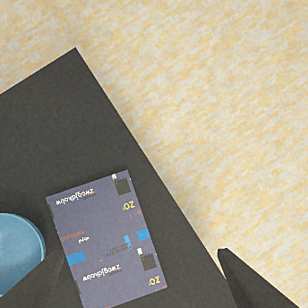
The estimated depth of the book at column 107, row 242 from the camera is 40 cm.
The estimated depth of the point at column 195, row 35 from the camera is 130 cm.
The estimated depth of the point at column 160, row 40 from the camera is 127 cm.
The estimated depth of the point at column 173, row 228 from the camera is 44 cm.
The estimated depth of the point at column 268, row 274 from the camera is 117 cm.
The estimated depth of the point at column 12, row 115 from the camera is 43 cm.
